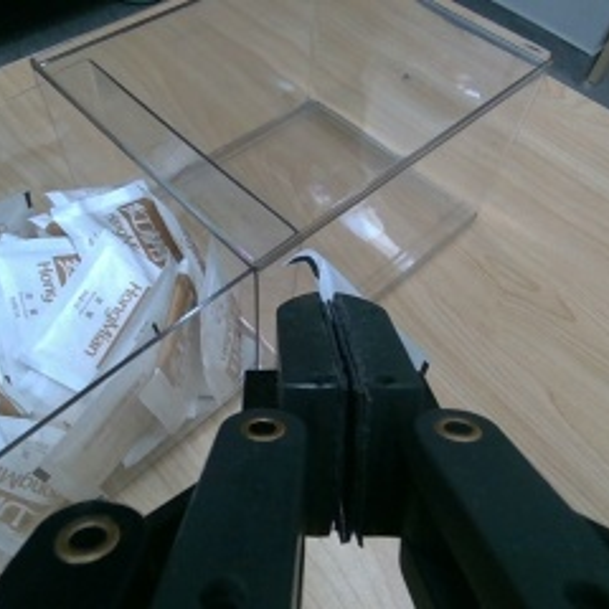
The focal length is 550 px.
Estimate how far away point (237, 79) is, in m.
0.35
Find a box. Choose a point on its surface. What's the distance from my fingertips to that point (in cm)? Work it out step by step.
Where the fingertips would meet: at (321, 336), depth ≈ 11.2 cm
Box: at (310, 120), depth ≈ 39.5 cm
Ahead = object depth - fingertip depth = 39.5 - 11.2 = 28.3 cm
Right of the fingertips ≈ 1.5 cm
Down from the fingertips ≈ -13.8 cm
Total distance = sqrt(ahead^2 + right^2 + down^2) = sqrt(28.3^2 + 1.5^2 + (-13.8)^2) = 31.5 cm
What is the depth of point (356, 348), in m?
0.09
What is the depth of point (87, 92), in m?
0.24
